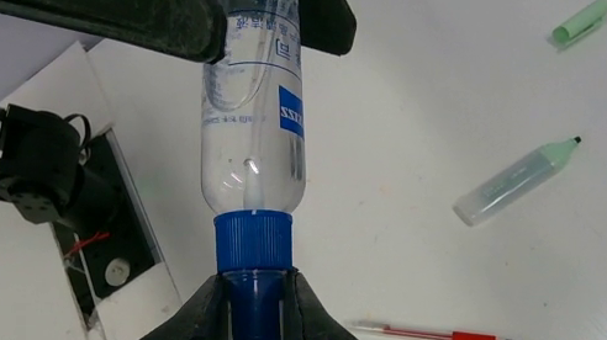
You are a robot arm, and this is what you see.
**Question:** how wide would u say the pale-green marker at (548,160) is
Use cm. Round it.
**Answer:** 2 cm

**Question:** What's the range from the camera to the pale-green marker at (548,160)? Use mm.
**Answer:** 367 mm

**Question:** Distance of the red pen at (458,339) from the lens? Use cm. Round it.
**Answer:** 35 cm

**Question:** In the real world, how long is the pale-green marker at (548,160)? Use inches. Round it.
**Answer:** 4 in

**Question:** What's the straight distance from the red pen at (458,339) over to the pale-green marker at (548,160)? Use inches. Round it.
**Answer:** 6 in

